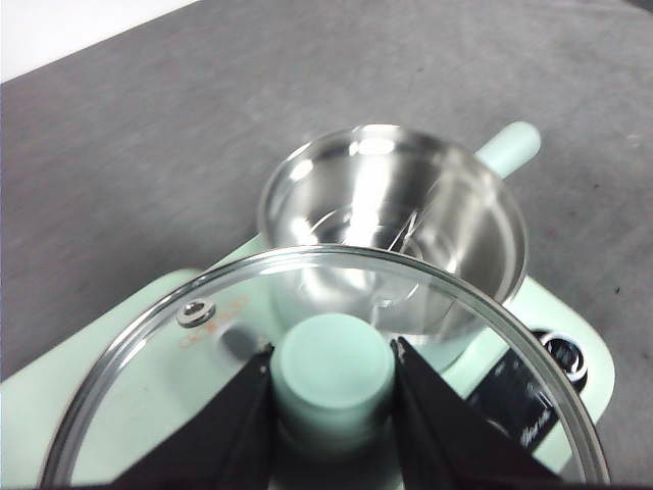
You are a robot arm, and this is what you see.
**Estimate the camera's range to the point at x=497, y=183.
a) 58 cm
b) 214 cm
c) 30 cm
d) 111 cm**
c

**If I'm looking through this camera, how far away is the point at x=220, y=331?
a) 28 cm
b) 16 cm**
b

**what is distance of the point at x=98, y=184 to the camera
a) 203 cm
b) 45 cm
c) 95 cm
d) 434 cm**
b

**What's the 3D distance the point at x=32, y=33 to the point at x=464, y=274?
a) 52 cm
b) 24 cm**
a

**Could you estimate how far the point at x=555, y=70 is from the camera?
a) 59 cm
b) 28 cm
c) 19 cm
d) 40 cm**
a

